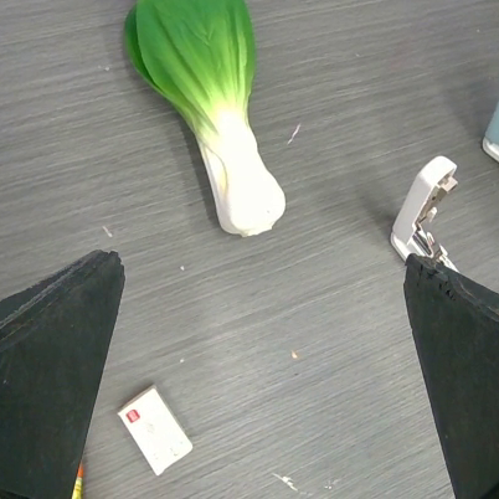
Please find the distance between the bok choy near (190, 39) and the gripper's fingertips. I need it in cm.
approximately 28cm
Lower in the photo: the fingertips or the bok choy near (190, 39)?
the fingertips
